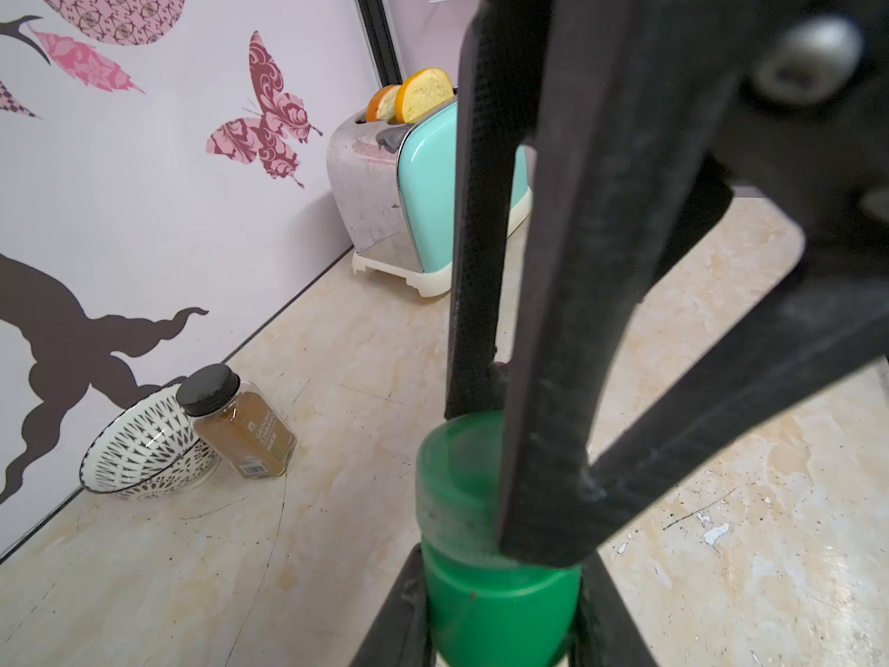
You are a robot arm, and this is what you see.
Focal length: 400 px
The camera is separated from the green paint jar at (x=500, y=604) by 6.9 cm.
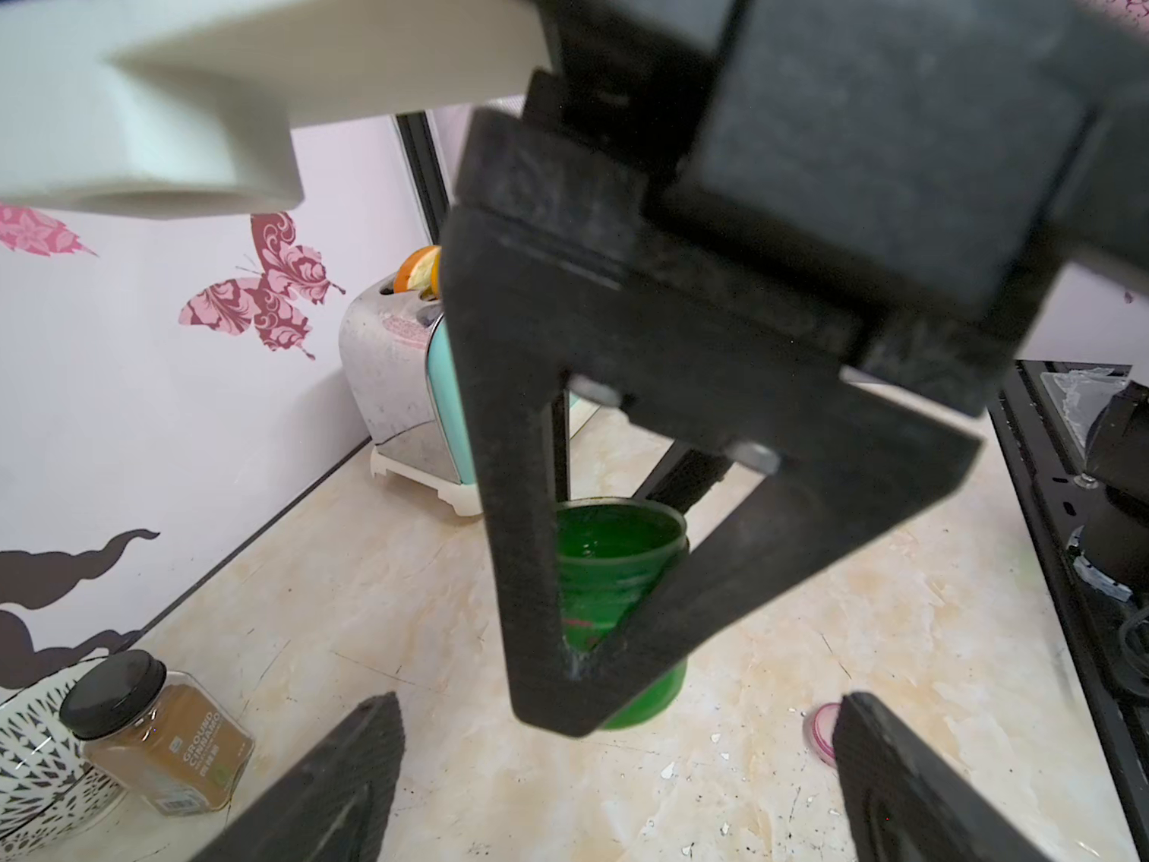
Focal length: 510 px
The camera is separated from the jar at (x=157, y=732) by 28.8 cm.
